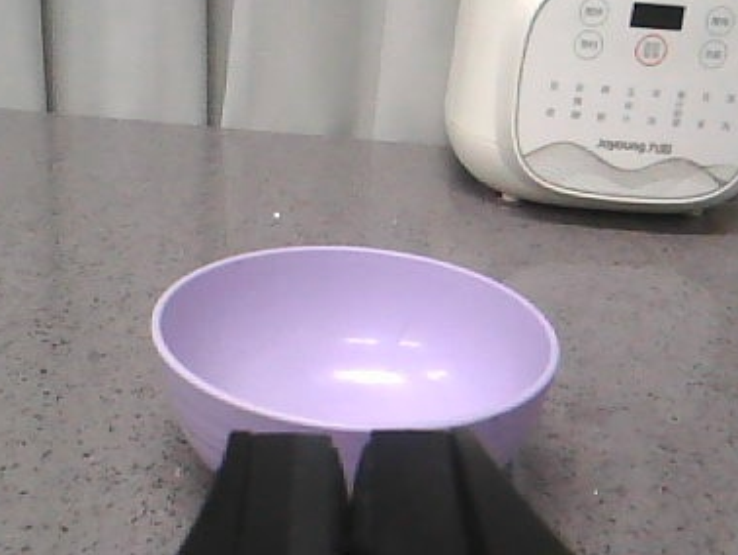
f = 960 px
Question: What distance separates the spot at pixel column 336, row 229 from the camera? No need to be exact.
Answer: about 57 cm

Question: Measured from the camera, is the spot at pixel column 139, row 456 farther than the spot at pixel column 84, row 366? Yes or no?
Answer: no

Question: What's the z-distance of the spot at pixel column 241, row 92 from the camera? No need to be exact.
Answer: about 76 cm

Question: What's the z-distance of the spot at pixel column 717, row 499 from the camera? No need to be exact.
Answer: about 34 cm

Question: which one closer to camera, the spot at pixel column 699, row 55 or the spot at pixel column 510, row 335?
Answer: the spot at pixel column 510, row 335

